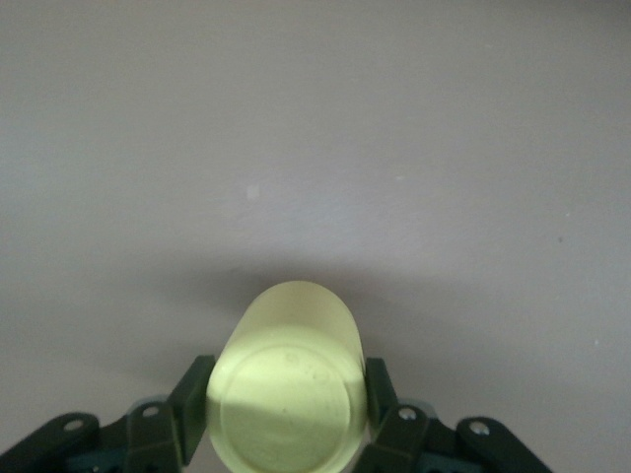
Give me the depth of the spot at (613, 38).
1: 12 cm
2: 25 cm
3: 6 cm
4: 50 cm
2: 25 cm
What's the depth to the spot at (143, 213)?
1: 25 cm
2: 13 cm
1: 25 cm
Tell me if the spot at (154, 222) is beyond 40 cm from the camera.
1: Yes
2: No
2: No
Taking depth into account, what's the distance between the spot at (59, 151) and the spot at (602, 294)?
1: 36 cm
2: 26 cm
1: 36 cm
